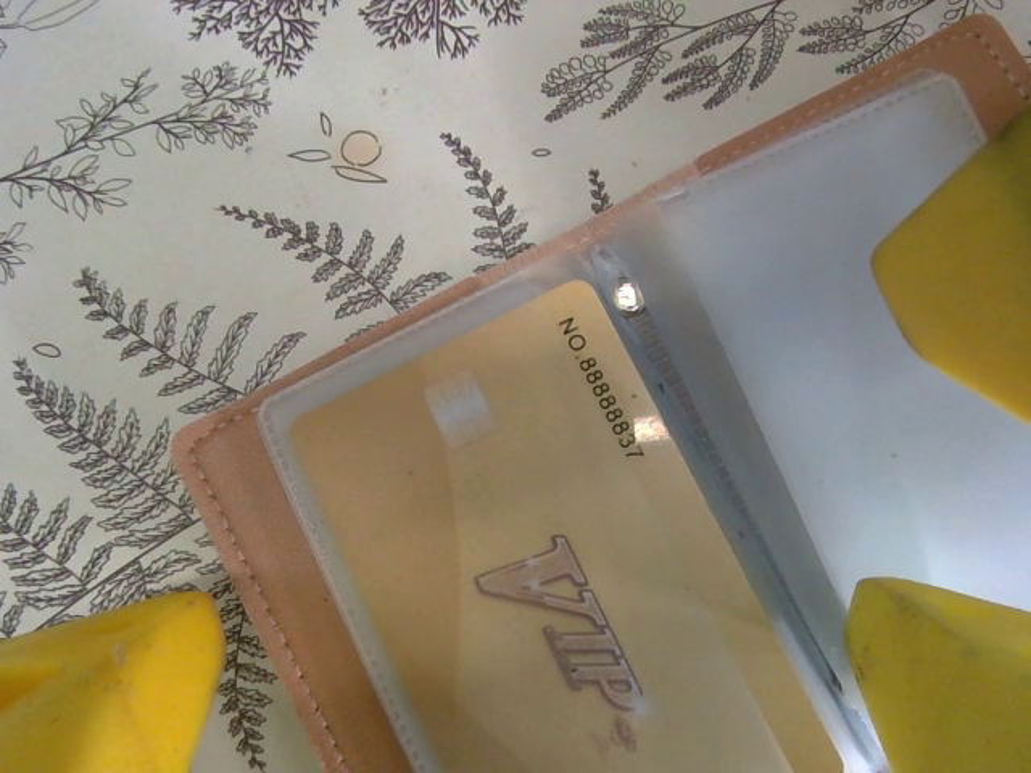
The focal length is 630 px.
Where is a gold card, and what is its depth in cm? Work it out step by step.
Pixel: (571, 620)
Opposite edges: (398, 677), (714, 521)
Span in pixels = √((714 - 398)² + (677 - 521)²) = 352 px
True span ≈ 5.5 cm
Distance = focal length × true span / span in pixels = 630 × 5.5 / 352 = 9.8 cm
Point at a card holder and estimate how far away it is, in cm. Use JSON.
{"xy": [717, 369], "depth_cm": 10.8}
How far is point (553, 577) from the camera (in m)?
0.10
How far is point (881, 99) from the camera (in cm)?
11.3
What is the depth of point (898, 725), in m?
0.08
